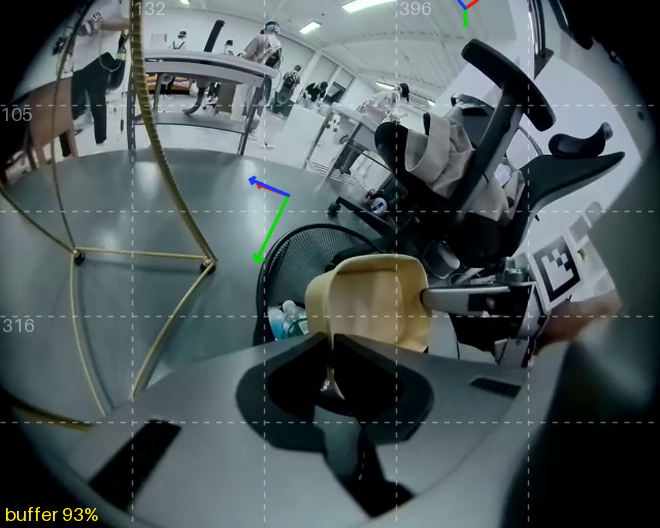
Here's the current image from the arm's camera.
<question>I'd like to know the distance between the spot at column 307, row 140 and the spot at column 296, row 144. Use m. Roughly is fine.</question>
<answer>0.67 metres</answer>
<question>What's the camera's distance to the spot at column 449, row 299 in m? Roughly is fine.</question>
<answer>0.15 metres</answer>
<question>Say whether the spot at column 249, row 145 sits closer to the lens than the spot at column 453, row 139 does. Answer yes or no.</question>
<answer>No</answer>
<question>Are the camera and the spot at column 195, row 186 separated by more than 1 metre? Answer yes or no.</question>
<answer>No</answer>
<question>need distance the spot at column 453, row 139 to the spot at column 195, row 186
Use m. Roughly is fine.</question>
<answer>0.78 metres</answer>
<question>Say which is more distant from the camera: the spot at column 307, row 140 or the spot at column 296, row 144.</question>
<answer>The spot at column 307, row 140</answer>
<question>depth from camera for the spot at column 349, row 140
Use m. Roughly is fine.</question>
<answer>0.87 metres</answer>
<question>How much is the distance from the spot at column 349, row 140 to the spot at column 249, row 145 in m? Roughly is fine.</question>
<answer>1.29 metres</answer>
